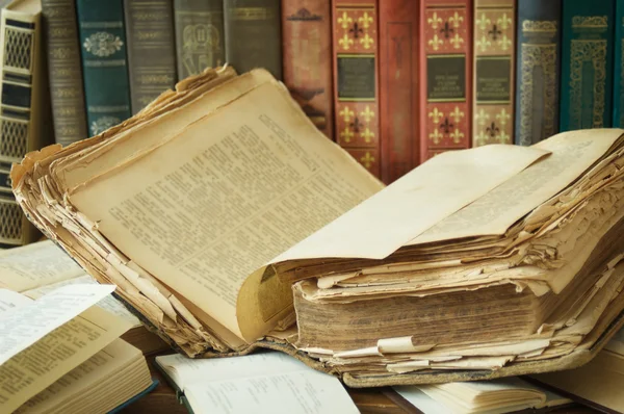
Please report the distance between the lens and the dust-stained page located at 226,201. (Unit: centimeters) 93.0
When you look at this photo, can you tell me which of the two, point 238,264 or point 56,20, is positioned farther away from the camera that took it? point 56,20
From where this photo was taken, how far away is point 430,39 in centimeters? 98.3
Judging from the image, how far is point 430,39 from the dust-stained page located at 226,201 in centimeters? 21.4
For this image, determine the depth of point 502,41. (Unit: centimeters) 97.4
